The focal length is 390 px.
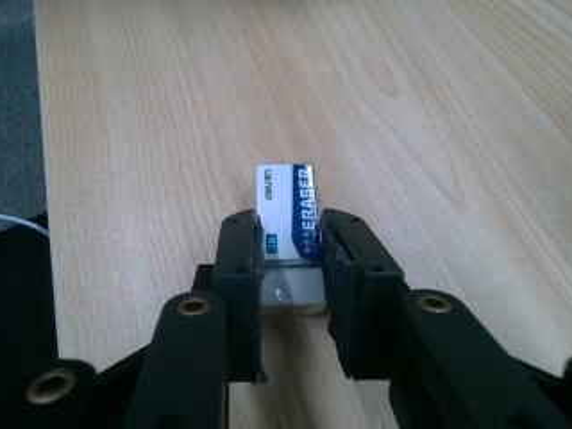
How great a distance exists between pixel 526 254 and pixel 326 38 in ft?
0.354

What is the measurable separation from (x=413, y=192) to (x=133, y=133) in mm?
97

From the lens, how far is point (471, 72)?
15.5 cm

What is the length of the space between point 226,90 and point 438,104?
7.8 centimetres

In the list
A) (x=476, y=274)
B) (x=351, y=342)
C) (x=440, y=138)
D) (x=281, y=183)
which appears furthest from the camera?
(x=440, y=138)

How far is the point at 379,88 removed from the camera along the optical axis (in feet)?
0.486

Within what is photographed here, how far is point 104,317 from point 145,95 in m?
0.082

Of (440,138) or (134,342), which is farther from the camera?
(440,138)

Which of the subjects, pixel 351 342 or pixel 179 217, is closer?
pixel 351 342

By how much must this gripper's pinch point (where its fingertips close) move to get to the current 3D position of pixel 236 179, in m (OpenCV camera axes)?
(-0.016, -0.018, 0.013)

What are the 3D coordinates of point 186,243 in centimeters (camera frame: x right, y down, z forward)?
(-3.0, 0.9, 11.5)

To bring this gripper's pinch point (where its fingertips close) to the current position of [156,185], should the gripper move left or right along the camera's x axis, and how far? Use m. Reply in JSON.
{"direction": "left", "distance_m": 0.042}

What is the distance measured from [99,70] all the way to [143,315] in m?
0.100

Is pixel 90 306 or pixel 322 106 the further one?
pixel 322 106

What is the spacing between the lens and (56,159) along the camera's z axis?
12.6 cm

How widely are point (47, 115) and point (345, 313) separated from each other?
128mm

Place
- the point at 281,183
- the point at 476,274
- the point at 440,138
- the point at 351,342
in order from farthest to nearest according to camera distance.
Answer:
the point at 440,138 → the point at 476,274 → the point at 281,183 → the point at 351,342

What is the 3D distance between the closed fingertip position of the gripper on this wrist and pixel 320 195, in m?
0.021

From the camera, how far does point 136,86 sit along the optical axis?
0.469 feet

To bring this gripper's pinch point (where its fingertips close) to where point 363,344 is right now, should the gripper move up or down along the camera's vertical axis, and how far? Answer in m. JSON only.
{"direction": "down", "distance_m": 0.017}

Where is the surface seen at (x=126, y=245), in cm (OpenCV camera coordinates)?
(-4.8, 0.9, 11.3)

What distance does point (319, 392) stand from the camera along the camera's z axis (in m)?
0.098

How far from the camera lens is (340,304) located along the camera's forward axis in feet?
0.251

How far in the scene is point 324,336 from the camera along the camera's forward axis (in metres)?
0.105

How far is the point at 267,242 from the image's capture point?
3.51 inches

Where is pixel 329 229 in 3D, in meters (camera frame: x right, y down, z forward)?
(0.009, 0.003, 0.086)

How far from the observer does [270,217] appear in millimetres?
92
